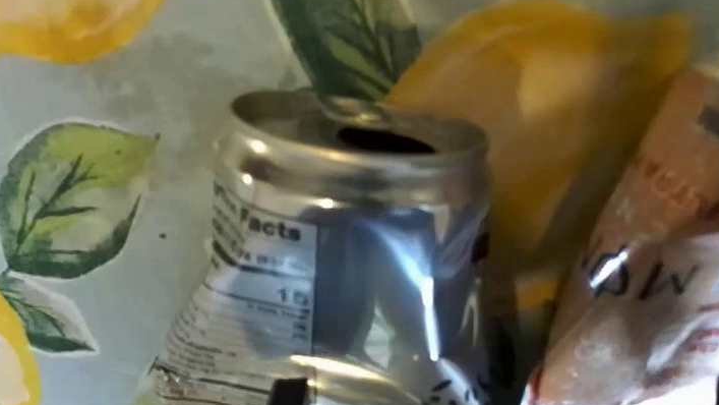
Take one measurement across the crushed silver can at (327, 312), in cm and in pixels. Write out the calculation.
Real size: about 6.4 cm
Edges: (199, 285), (484, 346)
Size in pixels = sqrt((484 - 199)^2 + (346 - 285)^2) = 291 px
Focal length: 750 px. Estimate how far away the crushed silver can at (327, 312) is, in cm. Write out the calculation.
Distance from the camera = focal length * real size / size in pixels = 750 * 6.4 / 291 = 16.5 cm
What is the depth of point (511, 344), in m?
0.200
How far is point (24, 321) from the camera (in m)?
0.220
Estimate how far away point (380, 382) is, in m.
0.166
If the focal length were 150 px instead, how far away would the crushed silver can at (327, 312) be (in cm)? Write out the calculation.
Distance from the camera = focal length * real size / size in pixels = 150 * 6.4 / 291 = 3.3 cm
